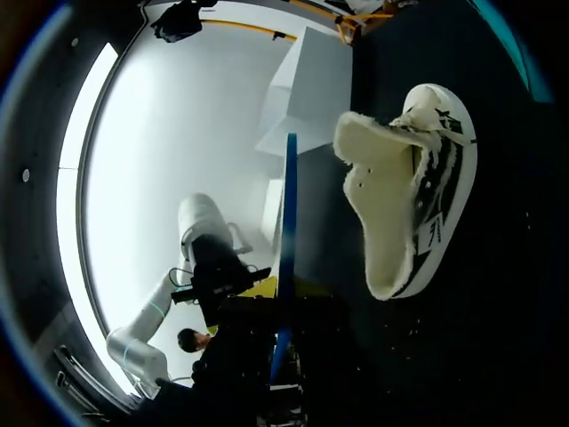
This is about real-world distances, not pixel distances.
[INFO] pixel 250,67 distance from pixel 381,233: 178.3 cm.
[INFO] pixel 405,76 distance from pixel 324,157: 28.2 cm.
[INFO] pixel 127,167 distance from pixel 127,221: 47.5 cm.
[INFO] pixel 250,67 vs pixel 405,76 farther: Pixel 250,67.
